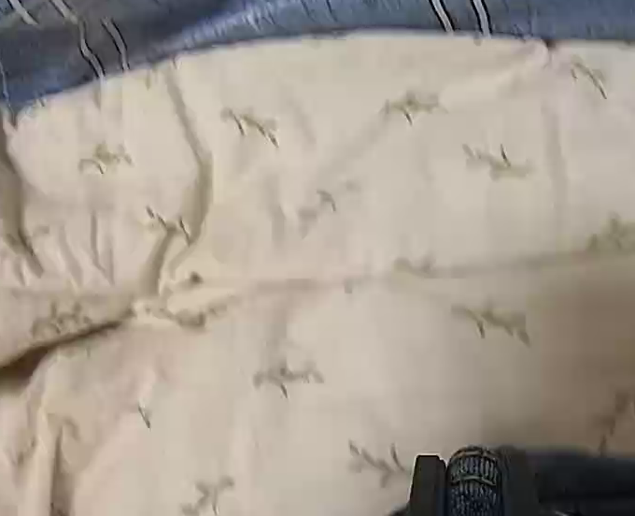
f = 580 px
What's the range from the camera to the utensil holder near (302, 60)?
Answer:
I can't see the utensil holder here.
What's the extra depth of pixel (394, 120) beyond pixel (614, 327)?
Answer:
I'd say 6.5 cm.
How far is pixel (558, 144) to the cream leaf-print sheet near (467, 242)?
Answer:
I get 5.1 cm.
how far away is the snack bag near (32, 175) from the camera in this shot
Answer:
I don't see any snack bag in this image.
